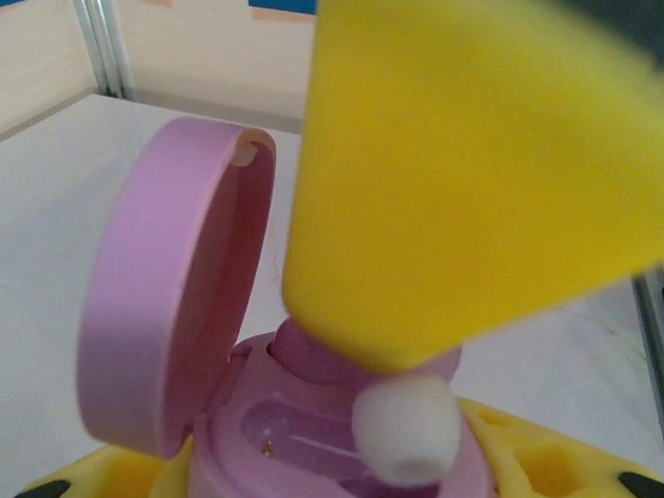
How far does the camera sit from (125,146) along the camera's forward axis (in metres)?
0.571

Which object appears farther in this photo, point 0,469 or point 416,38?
point 0,469

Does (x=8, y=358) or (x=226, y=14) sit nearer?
(x=8, y=358)

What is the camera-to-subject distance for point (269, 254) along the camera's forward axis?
0.429 m

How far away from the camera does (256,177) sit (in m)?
0.080

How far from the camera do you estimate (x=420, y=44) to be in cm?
2.9

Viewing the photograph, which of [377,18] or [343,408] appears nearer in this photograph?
[377,18]

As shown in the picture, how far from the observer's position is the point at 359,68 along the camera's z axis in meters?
0.031

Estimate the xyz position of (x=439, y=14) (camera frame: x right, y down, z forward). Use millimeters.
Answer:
(7, -14, 28)

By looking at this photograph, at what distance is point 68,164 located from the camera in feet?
1.751

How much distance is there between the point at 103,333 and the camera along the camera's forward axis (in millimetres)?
46

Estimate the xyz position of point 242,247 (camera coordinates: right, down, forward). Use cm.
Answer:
(-1.7, 0.0, 8.7)

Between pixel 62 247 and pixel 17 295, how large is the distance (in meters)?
0.062

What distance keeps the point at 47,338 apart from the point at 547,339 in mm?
382

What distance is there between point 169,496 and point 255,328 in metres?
0.306

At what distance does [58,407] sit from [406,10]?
0.354m

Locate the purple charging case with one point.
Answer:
(347, 480)

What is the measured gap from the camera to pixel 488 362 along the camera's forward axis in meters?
0.349
